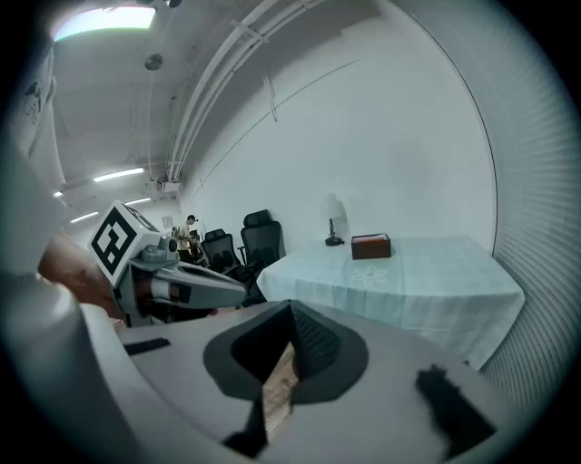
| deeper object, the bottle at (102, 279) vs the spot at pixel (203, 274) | not in view |
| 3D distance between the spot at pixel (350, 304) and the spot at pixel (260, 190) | 1414 mm |
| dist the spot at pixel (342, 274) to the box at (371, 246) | 217 mm |
